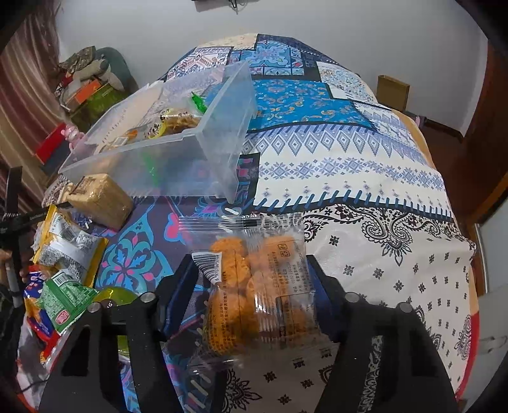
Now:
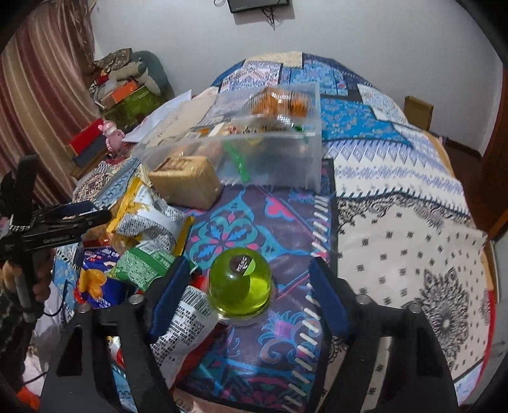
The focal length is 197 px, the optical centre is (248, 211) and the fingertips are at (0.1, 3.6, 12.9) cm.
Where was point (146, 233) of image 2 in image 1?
[61, 262]
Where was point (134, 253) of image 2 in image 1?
[48, 285]
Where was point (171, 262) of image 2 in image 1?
[75, 294]
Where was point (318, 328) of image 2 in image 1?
[211, 379]
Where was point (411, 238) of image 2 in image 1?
[349, 275]
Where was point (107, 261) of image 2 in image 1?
[40, 288]
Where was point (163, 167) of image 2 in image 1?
[76, 189]
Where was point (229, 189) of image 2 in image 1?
[141, 203]
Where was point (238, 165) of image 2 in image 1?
[151, 174]
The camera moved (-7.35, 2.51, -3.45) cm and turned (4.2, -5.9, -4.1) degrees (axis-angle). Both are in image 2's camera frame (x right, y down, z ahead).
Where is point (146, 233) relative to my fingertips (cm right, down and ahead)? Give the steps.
In image 1: (61, 262)
Lens distortion: too large to triangulate
Depth by eye ≈ 16.7 cm
Right of the camera ≈ -9.6 cm
Down from the camera ≈ 2.1 cm
From the fingertips = (right, down, depth) − fingertips = (-9.6, 2.1, 16.7) − (0.1, 3.6, 12.9) = (-9.7, -1.5, 3.8) cm
Between the fingers? no
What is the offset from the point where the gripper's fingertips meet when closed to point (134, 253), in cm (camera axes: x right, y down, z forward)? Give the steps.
In image 1: (48, 285)
Lens distortion: too large to triangulate
Depth by eye ≈ 14.0 cm
Right of the camera ≈ -9.3 cm
Down from the camera ≈ 3.4 cm
From the fingertips = (right, down, depth) − fingertips = (-9.3, 3.4, 14.0) − (0.1, 3.6, 12.9) = (-9.4, -0.2, 1.1) cm
Between the fingers? no
